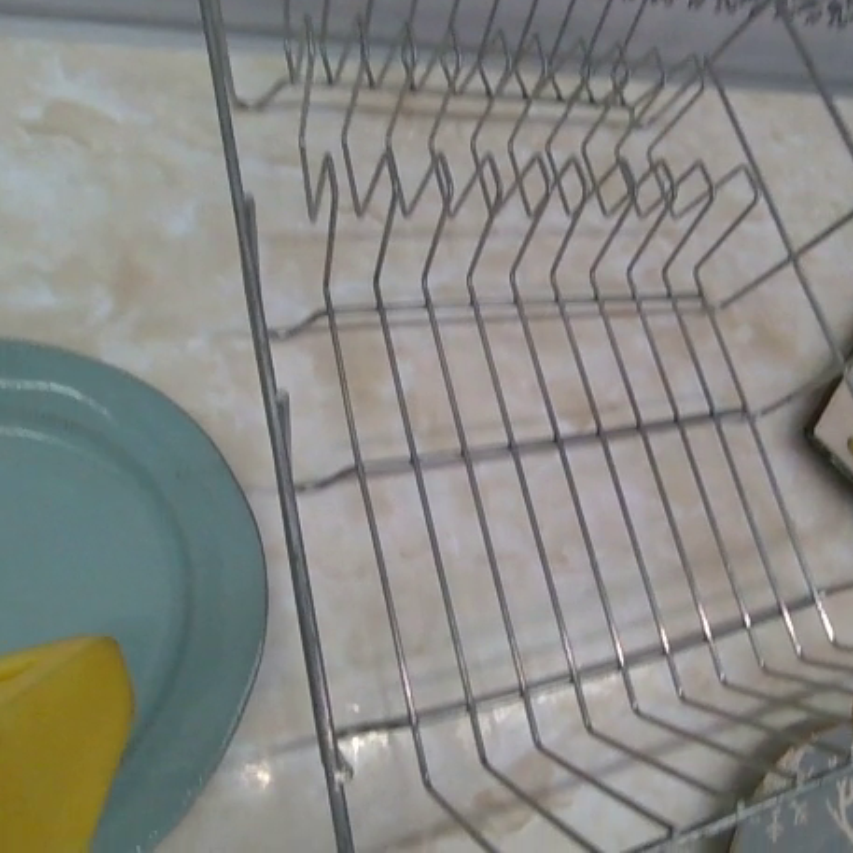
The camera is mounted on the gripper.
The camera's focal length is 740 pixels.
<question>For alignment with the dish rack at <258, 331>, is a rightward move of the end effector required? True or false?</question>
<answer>false</answer>
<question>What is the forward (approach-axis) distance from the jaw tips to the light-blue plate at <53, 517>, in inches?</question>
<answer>Roughly 7.0 in ahead of the tips.</answer>
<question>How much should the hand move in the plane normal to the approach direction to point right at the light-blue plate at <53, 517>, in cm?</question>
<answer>Shift 17.9 cm left and 9.7 cm down.</answer>
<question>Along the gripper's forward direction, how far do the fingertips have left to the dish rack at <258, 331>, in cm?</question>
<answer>Roughly 17.1 cm.</answer>
